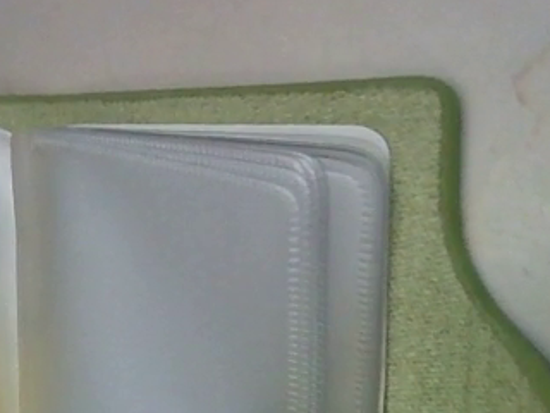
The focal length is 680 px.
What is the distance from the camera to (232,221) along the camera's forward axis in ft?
0.307

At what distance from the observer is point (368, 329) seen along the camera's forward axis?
0.269 ft

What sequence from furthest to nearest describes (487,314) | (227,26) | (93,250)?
(93,250), (227,26), (487,314)

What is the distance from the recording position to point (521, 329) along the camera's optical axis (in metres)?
0.073

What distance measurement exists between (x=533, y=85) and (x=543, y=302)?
2.2 centimetres

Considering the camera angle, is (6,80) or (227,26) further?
(6,80)

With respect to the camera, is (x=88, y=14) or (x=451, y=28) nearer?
(x=451, y=28)

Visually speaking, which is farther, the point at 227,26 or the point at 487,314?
the point at 227,26

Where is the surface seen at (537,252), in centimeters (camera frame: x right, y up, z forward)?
(2.7, -0.5, 7.1)

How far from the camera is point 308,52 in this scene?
0.282 feet

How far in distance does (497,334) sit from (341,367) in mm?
21

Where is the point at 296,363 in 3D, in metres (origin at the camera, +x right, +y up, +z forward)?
(0.003, -0.021, 0.089)

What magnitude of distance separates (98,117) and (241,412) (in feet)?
0.175

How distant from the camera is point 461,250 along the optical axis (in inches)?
2.97

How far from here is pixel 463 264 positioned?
7.5cm

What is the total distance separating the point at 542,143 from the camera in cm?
6.9

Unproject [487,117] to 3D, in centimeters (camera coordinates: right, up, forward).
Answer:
(2.2, 0.9, 7.3)

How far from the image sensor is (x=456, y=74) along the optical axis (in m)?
0.074

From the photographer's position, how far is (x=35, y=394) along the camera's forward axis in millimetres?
136

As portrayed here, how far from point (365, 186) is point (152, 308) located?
0.146 ft

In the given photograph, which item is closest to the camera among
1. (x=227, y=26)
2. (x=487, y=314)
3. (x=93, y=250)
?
(x=487, y=314)

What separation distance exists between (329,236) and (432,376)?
0.81 inches
